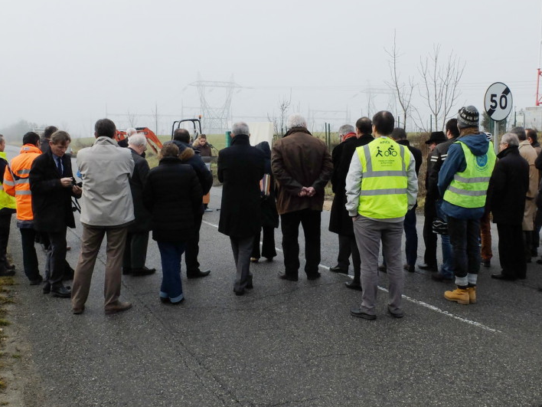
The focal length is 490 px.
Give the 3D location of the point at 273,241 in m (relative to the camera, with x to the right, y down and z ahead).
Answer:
(0.04, 0.60, 7.74)

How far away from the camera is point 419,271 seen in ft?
23.1

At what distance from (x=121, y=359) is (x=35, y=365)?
72cm

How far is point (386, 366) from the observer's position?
4.15 metres

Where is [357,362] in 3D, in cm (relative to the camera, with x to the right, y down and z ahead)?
(74, 135, 423)

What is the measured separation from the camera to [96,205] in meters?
5.48

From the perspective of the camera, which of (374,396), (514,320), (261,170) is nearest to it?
(374,396)

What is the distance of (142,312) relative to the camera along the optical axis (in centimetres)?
560

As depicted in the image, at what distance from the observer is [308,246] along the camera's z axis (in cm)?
677

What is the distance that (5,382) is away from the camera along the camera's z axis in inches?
158

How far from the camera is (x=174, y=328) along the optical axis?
510 centimetres

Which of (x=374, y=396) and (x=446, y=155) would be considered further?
(x=446, y=155)

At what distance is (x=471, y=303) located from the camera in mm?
5620

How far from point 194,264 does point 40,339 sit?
8.15 feet

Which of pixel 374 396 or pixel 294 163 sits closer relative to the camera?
pixel 374 396

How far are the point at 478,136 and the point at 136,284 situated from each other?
15.5ft

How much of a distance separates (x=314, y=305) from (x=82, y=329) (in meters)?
2.51

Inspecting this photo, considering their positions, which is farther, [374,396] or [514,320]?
[514,320]

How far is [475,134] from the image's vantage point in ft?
18.6

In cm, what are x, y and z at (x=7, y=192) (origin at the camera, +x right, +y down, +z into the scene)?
(-364, -16, 684)

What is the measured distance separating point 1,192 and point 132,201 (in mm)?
2506

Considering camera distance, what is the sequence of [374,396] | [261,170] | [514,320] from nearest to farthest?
[374,396], [514,320], [261,170]

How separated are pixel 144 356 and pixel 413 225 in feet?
13.5
